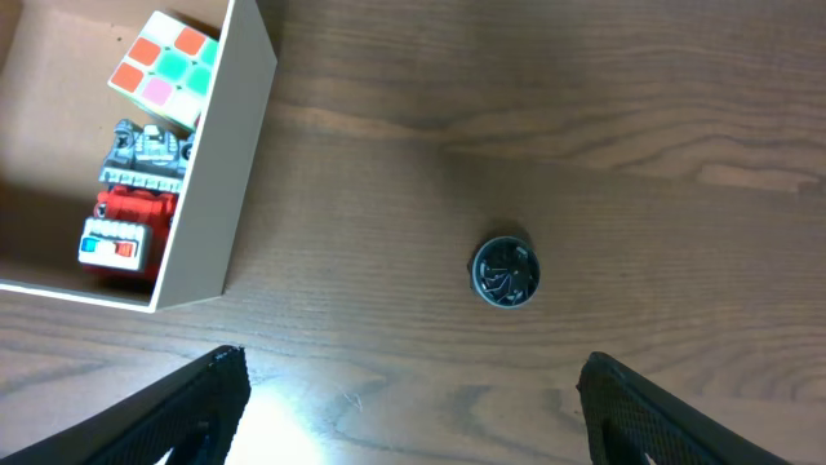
Splitting the image down the middle and listing items per half, on which half's list, right or left, does the toy appear?
Answer: left
When the gripper slides sideways to push the toy, which side of the gripper leads, right or left, from the camera's view?
Answer: left
